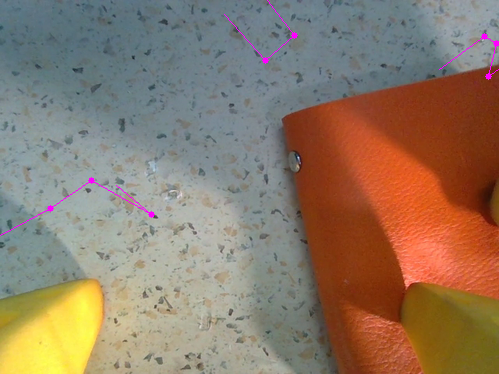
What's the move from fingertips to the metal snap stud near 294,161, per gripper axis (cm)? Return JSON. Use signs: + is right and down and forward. {"right_cm": 1.2, "down_cm": -3.8, "forward_cm": 1.8}
